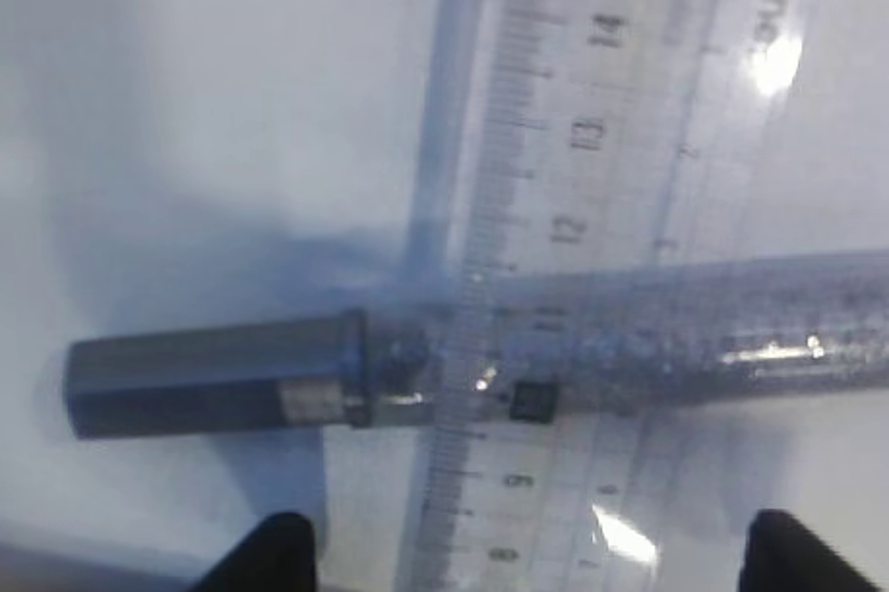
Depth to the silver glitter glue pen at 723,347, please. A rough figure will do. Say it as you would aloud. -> Eleven centimetres.
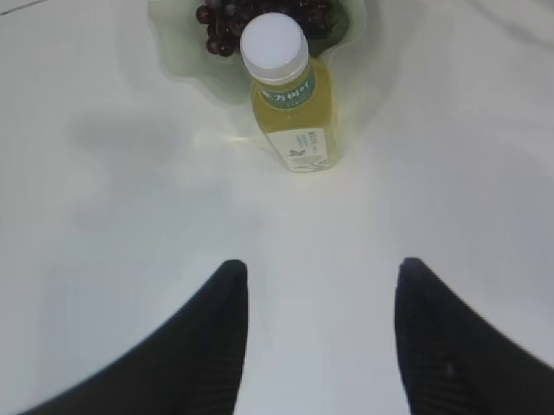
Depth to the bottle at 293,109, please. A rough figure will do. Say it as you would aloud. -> Thirty-four centimetres.
